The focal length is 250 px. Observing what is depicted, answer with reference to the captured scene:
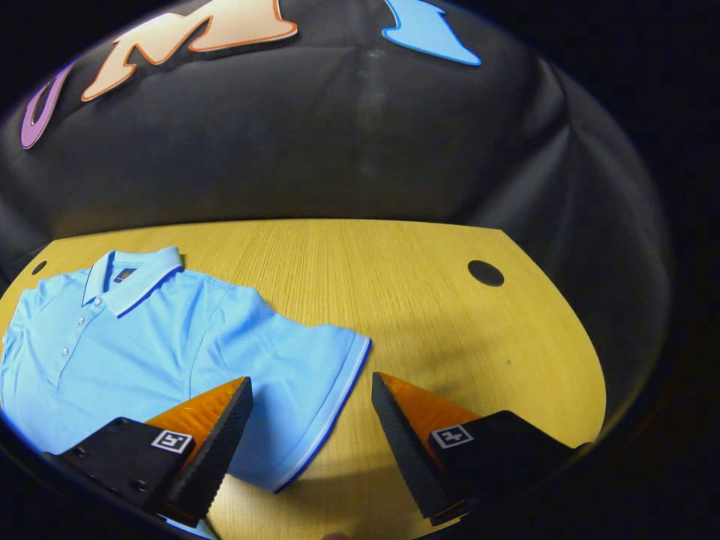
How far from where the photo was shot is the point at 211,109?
192 mm

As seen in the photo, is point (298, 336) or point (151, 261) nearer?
point (298, 336)

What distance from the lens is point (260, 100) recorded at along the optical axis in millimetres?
205

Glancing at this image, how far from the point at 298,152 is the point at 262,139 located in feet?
0.174

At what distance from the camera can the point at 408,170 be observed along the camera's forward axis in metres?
0.318

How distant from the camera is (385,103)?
240mm

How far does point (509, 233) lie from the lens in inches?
17.50

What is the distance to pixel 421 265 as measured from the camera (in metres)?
0.273

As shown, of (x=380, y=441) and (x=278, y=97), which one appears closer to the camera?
(x=380, y=441)

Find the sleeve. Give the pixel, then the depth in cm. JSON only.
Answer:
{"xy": [313, 390], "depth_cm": 13.6}

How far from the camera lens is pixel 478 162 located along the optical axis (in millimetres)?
322

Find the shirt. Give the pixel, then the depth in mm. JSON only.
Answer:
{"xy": [133, 337], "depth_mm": 127}

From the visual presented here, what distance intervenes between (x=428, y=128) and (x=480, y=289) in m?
0.250

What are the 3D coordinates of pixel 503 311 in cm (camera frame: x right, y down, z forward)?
(16.0, 4.8, 22.4)

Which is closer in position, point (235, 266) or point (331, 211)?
point (235, 266)

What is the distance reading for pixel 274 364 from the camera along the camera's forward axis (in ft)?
0.500

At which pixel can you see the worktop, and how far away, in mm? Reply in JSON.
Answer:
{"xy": [417, 300], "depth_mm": 226}

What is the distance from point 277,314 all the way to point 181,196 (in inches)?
10.72

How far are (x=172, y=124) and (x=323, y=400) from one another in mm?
393

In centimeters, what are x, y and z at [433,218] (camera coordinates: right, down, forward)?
(12.8, -9.8, 38.9)
